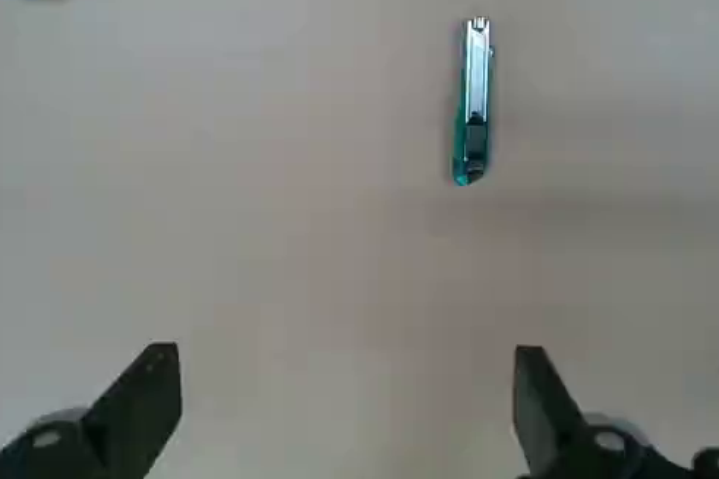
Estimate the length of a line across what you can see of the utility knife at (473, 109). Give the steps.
True size ≈ 17.3 cm
Opposite edges: (468, 186), (481, 16)
Size in pixels = sqrt((481 - 468)^2 + (186 - 16)^2) = 170 px
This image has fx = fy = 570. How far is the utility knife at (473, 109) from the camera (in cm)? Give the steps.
Distance = focal length * true size / size in pixels = 570 * 17.3 / 170 = 58.0 cm
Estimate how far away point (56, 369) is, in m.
0.65
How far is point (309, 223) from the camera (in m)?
0.61
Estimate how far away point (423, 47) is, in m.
0.58
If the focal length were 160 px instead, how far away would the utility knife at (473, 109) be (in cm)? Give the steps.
Distance = focal length * true size / size in pixels = 160 * 17.3 / 170 = 16.3 cm
